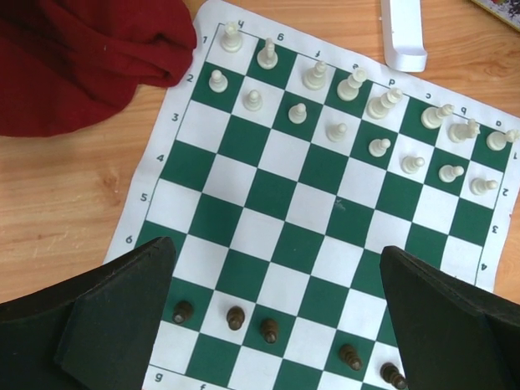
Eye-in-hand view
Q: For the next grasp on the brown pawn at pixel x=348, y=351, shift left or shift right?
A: Right.
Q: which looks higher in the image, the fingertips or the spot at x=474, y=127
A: The spot at x=474, y=127.
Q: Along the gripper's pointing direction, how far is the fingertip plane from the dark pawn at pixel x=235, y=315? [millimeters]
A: 36mm.
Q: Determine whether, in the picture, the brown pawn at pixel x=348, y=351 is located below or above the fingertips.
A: Below.
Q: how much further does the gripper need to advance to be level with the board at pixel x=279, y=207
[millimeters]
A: 118mm.
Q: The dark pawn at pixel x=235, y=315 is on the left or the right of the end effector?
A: Left.
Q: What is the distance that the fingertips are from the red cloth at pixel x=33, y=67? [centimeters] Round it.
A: 24cm.
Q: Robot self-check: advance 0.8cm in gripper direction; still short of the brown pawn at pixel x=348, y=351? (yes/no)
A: Yes.
